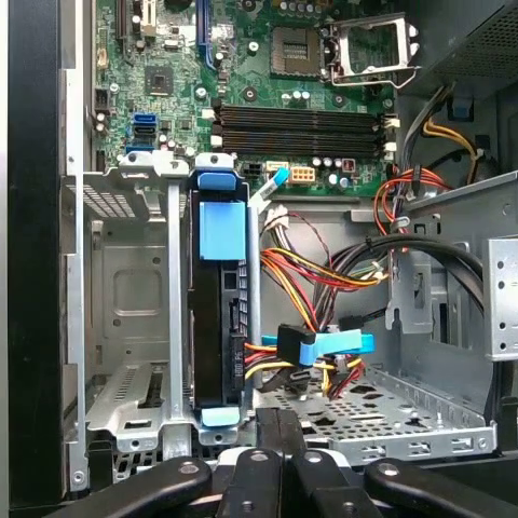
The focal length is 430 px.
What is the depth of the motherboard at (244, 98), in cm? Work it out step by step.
Physical size ≈ 24.1 cm
Endpoints: (94, 98), (394, 98)
Size in the image = 394 - 94 = 300 px
Distance from the camera = focal length · physical size / size in the image = 430 · 24.1 / 300 = 34.5 cm
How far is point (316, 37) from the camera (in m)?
0.348
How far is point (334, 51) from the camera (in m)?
0.348
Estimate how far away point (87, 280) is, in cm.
32.1
